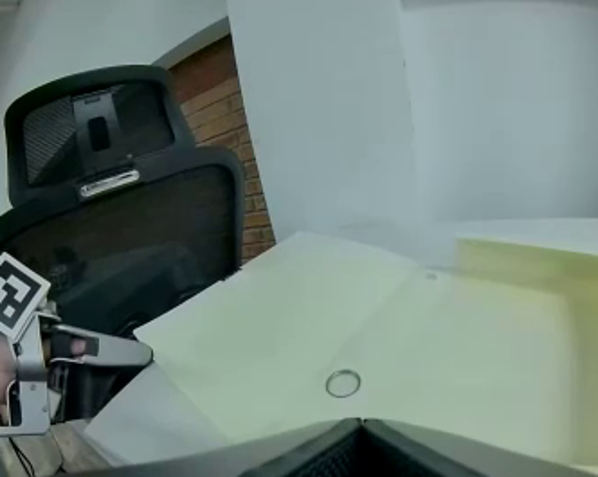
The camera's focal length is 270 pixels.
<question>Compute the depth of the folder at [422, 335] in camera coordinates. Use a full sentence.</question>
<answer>Measured from the camera, the folder at [422, 335] is 231 mm away.</answer>
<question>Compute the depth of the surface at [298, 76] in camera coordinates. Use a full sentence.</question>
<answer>Measured from the camera, the surface at [298, 76] is 615 mm away.</answer>
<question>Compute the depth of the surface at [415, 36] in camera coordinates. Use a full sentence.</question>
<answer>Measured from the camera, the surface at [415, 36] is 606 mm away.</answer>
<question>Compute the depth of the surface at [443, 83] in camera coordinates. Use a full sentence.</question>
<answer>Measured from the camera, the surface at [443, 83] is 611 mm away.</answer>
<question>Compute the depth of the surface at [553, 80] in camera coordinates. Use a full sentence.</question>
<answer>Measured from the camera, the surface at [553, 80] is 468 mm away.</answer>
